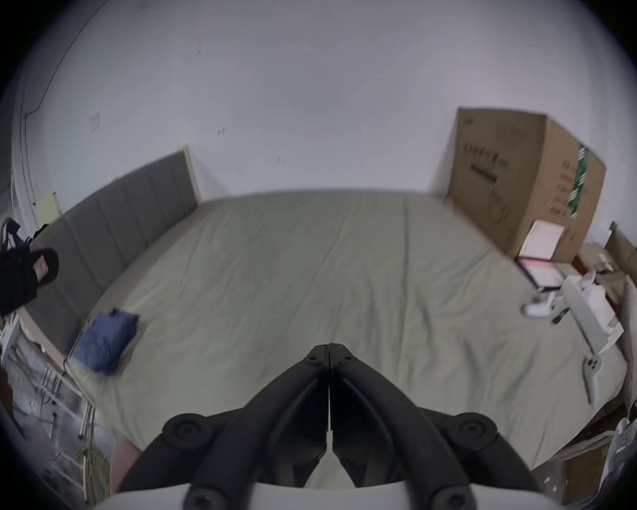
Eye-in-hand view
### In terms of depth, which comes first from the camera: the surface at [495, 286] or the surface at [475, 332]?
The surface at [475, 332].

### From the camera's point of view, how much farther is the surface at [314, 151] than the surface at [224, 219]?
14.5 centimeters.

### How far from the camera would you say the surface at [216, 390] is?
26.8 centimeters.

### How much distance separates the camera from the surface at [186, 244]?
67.4 centimeters.

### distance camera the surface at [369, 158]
94.5 centimeters.

